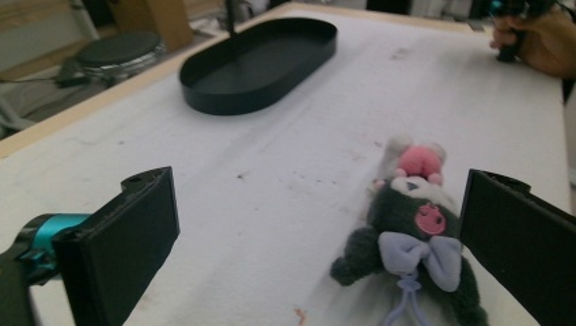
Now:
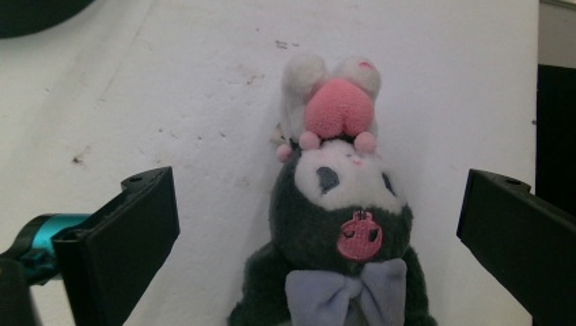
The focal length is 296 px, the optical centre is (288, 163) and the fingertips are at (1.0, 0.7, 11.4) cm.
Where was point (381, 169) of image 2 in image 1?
[444, 193]
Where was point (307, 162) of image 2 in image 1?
[399, 179]
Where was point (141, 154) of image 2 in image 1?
[280, 181]
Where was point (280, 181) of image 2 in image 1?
[379, 191]
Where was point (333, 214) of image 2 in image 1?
[415, 200]
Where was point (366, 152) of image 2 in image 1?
[435, 183]
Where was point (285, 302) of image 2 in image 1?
[378, 249]
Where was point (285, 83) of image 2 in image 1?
[388, 145]
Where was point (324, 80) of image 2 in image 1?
[412, 145]
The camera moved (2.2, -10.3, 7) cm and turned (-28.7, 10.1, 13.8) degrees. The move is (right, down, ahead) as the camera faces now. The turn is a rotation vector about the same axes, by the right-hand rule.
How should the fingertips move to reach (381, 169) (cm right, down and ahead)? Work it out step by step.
Same point in image 1: (444, 193)
Lens distortion: small
Corrected for the turn = (444, 193) rotated by (28.7, -10.1, -13.8) degrees = (379, 8)
Parallax in y = 8 − 169 = -161 px
Pixels from centre = 8 − 163 = -155 px
Depth = (focal length × move down − pixels from centre × move ahead) / parallax = (296 × (-10.3) − (-155) × 7) / (-161) = (-3048.8 − (-1085)) / (-161) = -1963.8 / (-161) = 12.2 cm
Right of the camera = (x − centre x) × depth / focal length = (381 − 288) × 12.2 / 296 = 3.8 cm
Down from the camera = (y − centre y) × depth / focal length = (169 − 163) × 12.2 / 296 = 0.2 cm
Offset = (right, down, depth) − fingertips = (3.8, 0.2, 12.2) − (1.0, 0.7, 11.4) = (2.8, -0.5, 0.8) cm
Would the fingertips close on that exact spot? maybe
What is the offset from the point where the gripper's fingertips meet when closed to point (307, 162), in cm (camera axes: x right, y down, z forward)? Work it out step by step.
Same point in image 1: (399, 179)
Lens distortion: small
Corrected for the turn = (399, 179) rotated by (28.7, -10.1, -13.8) degrees = (334, 1)
Parallax in y = 1 − 162 = -161 px
Pixels from centre = 1 − 163 = -162 px
Depth = (focal length × move down − pixels from centre × move ahead) / parallax = (296 × (-10.3) − (-162) × 7) / (-161) = (-3048.8 − (-1134)) / (-161) = -1914.8 / (-161) = 11.9 cm
Right of the camera = (x − centre x) × depth / focal length = (307 − 288) × 11.9 / 296 = 0.8 cm
Down from the camera = (y − centre y) × depth / focal length = (162 − 163) × 11.9 / 296 = 0.0 cm
Offset = (right, down, depth) − fingertips = (0.8, 0.0, 11.9) − (1.0, 0.7, 11.4) = (-0.2, -0.7, 0.5) cm
Would the fingertips close on that exact spot? maybe
